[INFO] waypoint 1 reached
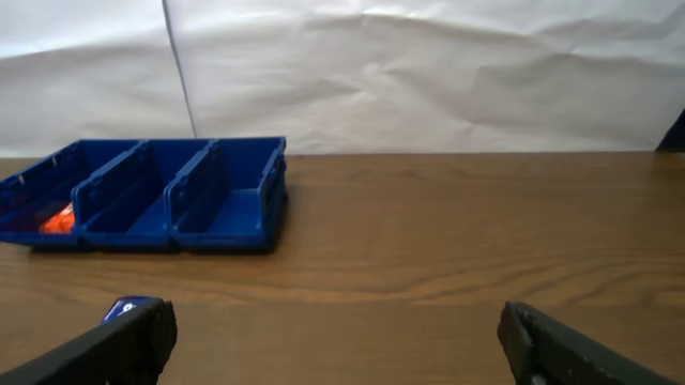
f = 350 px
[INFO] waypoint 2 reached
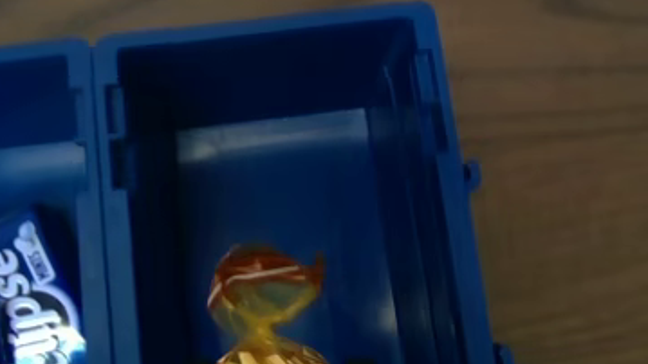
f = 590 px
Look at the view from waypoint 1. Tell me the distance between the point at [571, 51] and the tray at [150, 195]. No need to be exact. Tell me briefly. Around 64 cm.
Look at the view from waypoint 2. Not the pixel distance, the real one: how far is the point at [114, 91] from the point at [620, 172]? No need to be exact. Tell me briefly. Around 21 cm, point to point.
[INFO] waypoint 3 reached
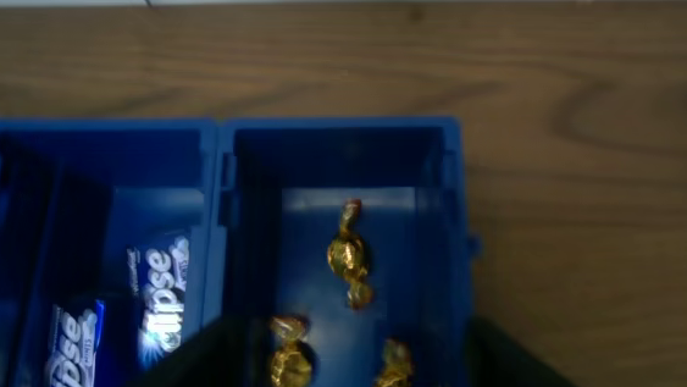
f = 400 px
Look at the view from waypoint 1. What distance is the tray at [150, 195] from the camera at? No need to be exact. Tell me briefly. It's roughly 47 cm from the lens.
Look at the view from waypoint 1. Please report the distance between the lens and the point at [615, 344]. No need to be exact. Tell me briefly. 28 cm from the camera.
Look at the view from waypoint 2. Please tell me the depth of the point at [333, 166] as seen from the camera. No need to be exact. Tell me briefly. I'd estimate 24 cm.
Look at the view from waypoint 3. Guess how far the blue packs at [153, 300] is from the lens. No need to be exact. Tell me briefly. Close to 21 cm.
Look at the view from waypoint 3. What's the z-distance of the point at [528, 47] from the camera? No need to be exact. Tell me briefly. About 26 cm.
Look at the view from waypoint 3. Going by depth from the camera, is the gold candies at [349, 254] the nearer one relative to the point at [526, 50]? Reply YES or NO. YES
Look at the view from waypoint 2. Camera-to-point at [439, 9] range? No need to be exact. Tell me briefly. Roughly 27 cm from the viewpoint.
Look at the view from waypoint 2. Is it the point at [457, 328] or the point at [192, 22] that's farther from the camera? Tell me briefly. The point at [192, 22] lies farther out.
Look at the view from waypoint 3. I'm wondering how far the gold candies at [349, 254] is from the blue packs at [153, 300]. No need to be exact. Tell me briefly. ~10 cm
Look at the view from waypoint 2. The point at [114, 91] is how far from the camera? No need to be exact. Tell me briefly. 17 cm.
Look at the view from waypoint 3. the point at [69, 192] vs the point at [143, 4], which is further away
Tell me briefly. I'd go with the point at [143, 4].
